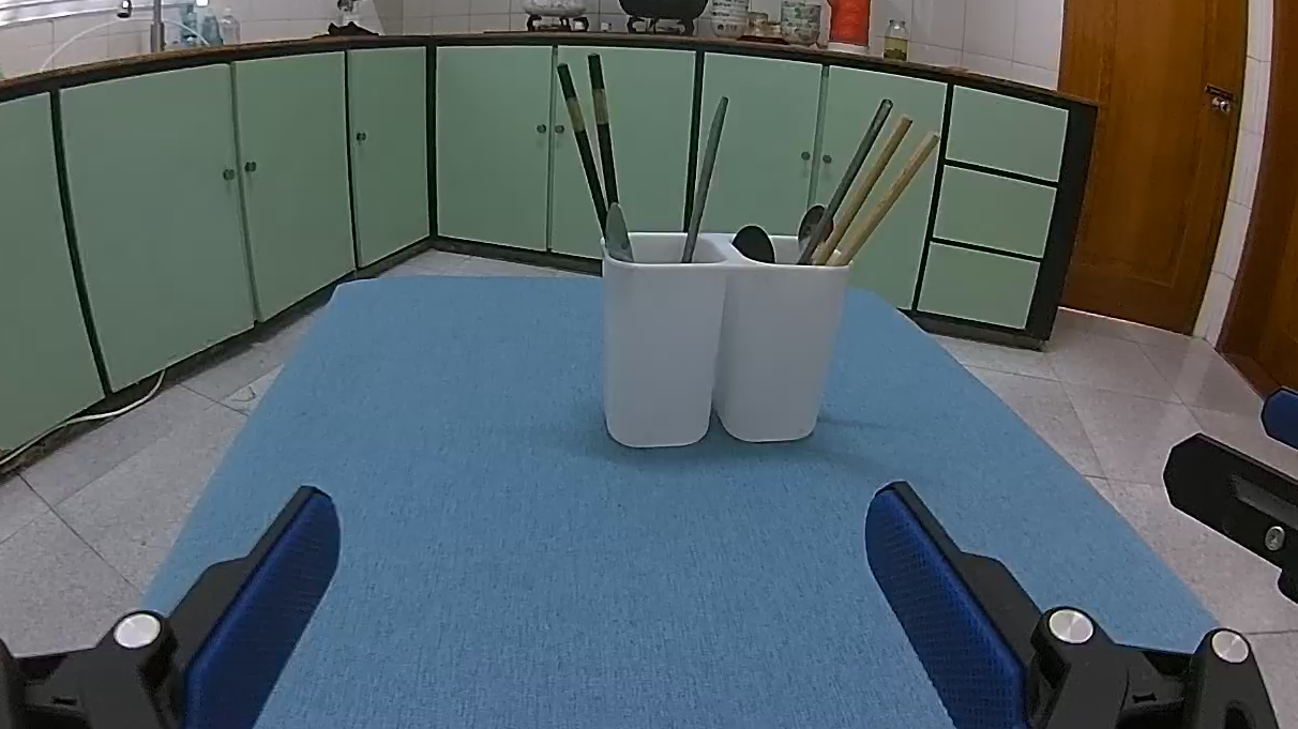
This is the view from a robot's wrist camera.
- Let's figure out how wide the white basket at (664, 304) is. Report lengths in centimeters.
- Something like 6.9 cm.
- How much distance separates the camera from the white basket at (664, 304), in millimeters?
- Approximately 373 mm.
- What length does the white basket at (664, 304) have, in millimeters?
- I make the white basket at (664, 304) about 139 mm.
